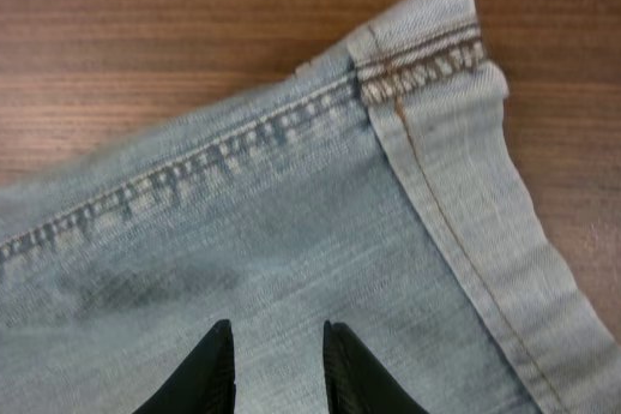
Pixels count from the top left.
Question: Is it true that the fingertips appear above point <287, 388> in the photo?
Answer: yes

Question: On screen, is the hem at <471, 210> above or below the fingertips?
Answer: above

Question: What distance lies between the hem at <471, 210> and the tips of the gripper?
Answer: roughly 8.8 cm

